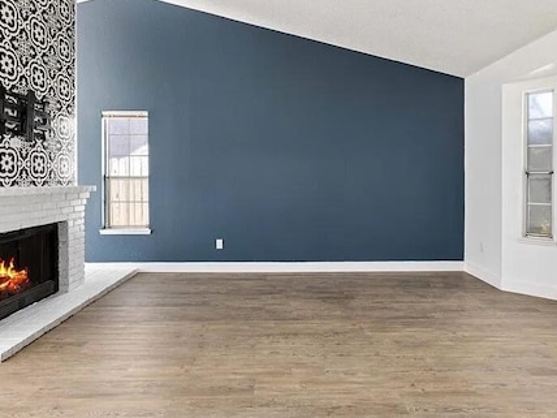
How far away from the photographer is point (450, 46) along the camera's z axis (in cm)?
559

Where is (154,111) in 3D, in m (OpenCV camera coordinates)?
(-1.65, -1.30, 6.87)

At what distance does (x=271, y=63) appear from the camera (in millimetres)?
6866

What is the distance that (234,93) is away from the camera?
22.6 feet

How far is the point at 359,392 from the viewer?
2.92 meters

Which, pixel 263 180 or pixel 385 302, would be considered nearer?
pixel 385 302

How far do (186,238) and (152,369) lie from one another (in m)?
3.68

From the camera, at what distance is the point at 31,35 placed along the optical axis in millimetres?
4501

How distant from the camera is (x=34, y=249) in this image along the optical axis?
485 cm

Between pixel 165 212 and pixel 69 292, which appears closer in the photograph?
pixel 69 292

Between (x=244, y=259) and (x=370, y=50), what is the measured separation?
10.5 feet

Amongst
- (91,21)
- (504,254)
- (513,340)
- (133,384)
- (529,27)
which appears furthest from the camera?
(91,21)

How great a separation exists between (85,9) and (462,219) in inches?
227

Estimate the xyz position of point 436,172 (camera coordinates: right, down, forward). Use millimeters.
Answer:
(2133, -493, 6905)

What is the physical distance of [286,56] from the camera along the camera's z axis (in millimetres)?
6857

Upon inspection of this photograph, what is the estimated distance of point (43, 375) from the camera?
325 centimetres

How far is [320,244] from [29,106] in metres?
3.96

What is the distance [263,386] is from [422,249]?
4438 millimetres

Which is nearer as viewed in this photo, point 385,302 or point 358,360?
point 358,360

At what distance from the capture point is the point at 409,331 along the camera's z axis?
410 centimetres

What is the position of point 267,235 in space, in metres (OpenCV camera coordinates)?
(-0.14, 0.34, 6.95)

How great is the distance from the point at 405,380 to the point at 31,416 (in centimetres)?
203

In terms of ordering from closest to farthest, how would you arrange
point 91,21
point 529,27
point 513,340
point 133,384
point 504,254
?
1. point 133,384
2. point 513,340
3. point 529,27
4. point 504,254
5. point 91,21
